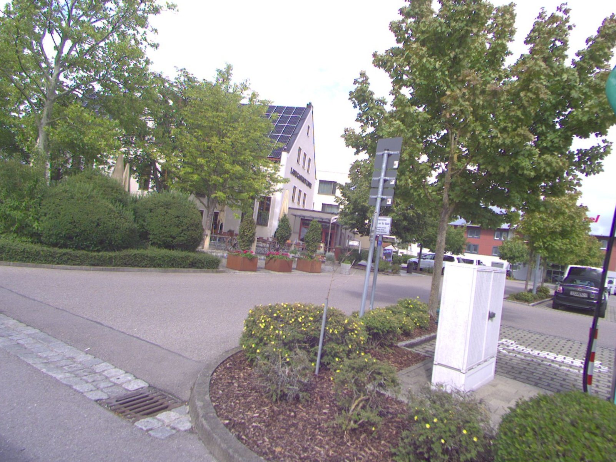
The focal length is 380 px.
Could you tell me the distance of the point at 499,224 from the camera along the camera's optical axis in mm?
7771

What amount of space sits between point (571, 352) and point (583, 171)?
3.21 metres

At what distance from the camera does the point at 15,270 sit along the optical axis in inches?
328

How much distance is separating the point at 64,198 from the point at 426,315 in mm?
8728

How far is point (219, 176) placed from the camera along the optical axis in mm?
19675

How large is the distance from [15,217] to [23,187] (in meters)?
1.05

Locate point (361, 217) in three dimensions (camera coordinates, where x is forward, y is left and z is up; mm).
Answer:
(23696, -3384, 783)

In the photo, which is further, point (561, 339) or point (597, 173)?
point (561, 339)

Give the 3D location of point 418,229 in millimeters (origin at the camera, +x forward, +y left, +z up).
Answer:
(22752, -6704, 67)

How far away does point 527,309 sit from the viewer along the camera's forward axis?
511 inches

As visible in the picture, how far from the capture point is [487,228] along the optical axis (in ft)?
25.3

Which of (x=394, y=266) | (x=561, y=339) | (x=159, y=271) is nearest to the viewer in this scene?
(x=561, y=339)

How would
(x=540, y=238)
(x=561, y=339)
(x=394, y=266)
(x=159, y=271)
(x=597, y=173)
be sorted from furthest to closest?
(x=394, y=266)
(x=540, y=238)
(x=159, y=271)
(x=561, y=339)
(x=597, y=173)

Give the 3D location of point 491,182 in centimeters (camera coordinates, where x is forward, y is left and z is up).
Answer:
(816, -399, 101)

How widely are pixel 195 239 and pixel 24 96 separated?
10.5 meters

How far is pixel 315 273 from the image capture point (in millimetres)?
16801

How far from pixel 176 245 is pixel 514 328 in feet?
31.1

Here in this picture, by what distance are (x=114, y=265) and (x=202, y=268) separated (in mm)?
2712

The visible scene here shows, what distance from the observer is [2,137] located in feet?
97.6

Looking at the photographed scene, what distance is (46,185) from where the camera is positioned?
9.63 m

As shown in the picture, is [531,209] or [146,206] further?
[146,206]

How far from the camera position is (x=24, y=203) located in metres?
9.14

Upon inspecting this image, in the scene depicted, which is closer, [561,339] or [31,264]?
[561,339]
